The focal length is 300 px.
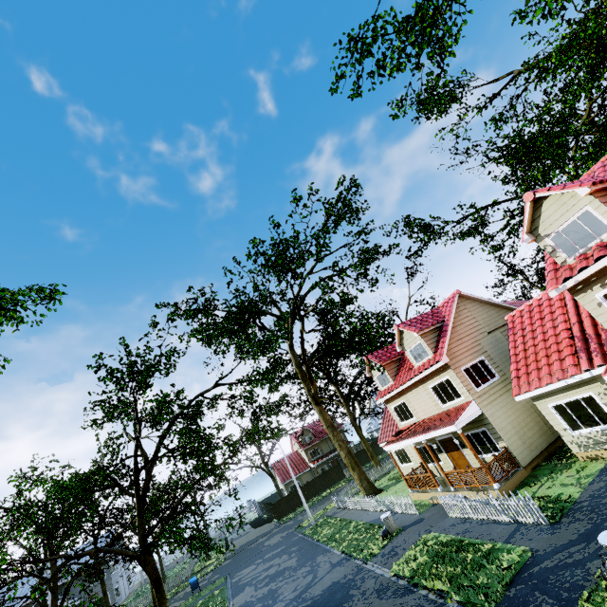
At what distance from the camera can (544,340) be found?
13828mm

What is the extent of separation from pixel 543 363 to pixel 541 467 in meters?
5.35

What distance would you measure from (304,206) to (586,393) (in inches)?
708

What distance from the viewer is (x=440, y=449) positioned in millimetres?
19141

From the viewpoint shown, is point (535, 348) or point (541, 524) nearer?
point (541, 524)

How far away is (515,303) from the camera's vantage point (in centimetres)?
3750

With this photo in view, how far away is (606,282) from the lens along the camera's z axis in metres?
9.88

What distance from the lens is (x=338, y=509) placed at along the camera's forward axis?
1132 inches

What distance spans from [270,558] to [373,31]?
35411 mm

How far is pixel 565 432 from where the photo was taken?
13.2m

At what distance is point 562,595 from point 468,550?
4.07 m

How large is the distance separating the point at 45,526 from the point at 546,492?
28.9 metres

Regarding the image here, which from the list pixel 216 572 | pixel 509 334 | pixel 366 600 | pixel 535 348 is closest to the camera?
pixel 366 600

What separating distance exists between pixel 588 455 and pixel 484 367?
552 centimetres

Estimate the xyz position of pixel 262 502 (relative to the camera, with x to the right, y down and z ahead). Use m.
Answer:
(-7.33, 35.31, 53.94)

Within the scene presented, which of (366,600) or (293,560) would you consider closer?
(366,600)

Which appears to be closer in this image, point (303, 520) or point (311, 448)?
point (303, 520)

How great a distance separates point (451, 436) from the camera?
712 inches

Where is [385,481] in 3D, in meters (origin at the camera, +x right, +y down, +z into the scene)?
(7.78, 16.85, 28.77)

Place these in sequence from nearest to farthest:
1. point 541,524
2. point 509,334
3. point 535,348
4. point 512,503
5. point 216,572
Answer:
point 541,524 < point 512,503 < point 535,348 < point 509,334 < point 216,572

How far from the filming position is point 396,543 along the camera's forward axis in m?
15.3

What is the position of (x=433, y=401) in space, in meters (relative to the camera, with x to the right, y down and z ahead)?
(7.95, 5.98, 18.50)

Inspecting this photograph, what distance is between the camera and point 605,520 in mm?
9156
